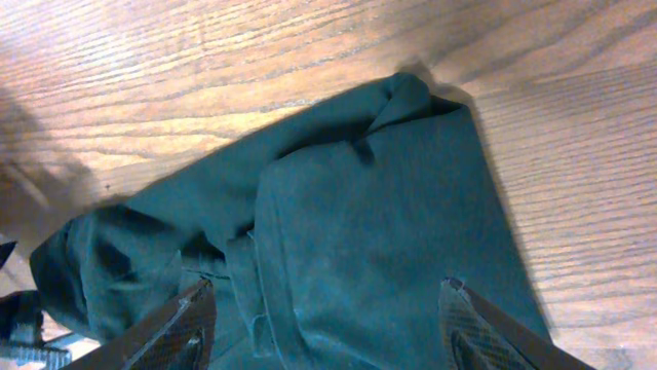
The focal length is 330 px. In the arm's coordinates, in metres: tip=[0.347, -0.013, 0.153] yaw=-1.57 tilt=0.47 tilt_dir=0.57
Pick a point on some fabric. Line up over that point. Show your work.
Fabric: at (370, 236)
Spot straight below the gripper: (382, 225)
Error right in the image ~ -0.008 m
Error up in the image ~ -0.009 m
Image right, in the arm's axes = (cos(yaw), sin(yaw)) = (cos(-1.57), sin(-1.57)) = (0.001, -1.000)
Image up, in the arm's axes = (-sin(yaw), cos(yaw)) = (1.000, 0.001)
Move = error right * image right + error up * image up = -0.008 * (0.001, -1.000) + (-0.009) * (1.000, 0.001) = (-0.009, 0.008) m
Target = tip + move = (0.347, -0.013) + (-0.009, 0.008) = (0.338, -0.005) m
Distance to move = sqrt((-0.009)**2 + 0.008**2) = 0.012 m
Lined up before the move (within 0.02 m)? 0.012 < 0.02, so yes
